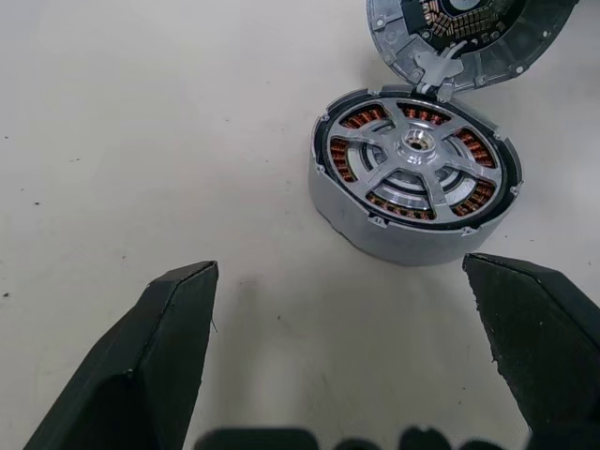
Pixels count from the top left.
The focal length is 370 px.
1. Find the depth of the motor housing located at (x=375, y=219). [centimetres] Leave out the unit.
13.5
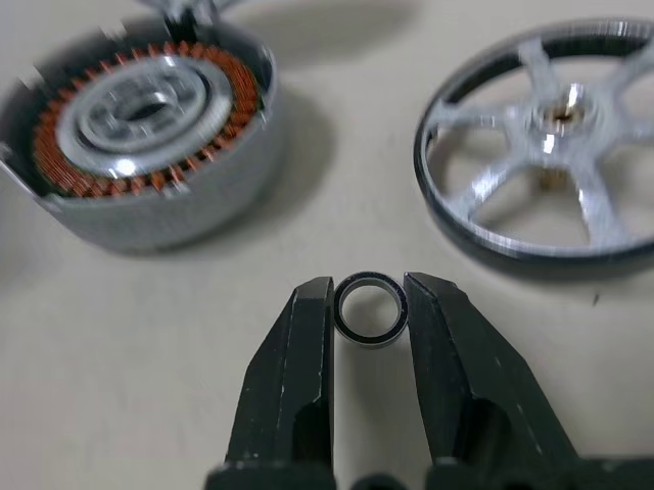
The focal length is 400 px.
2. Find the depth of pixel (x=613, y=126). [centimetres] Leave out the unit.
10.6
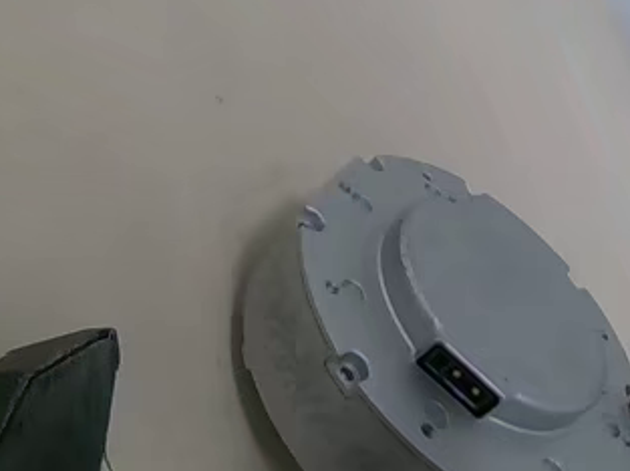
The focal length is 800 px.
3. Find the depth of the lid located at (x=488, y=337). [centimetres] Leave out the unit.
14.6
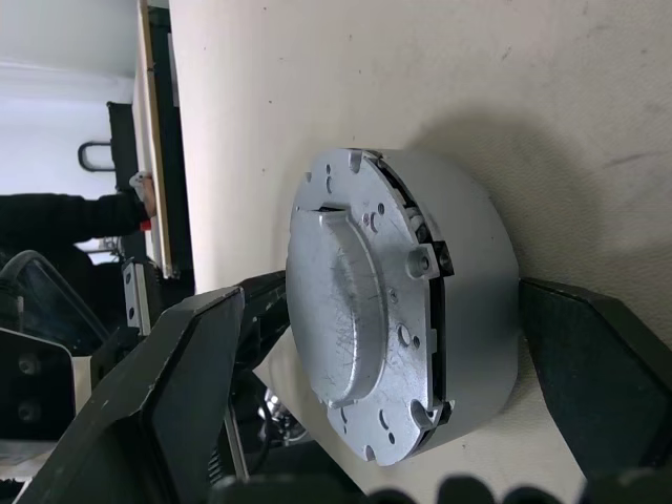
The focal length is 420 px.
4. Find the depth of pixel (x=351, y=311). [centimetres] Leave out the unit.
9.7
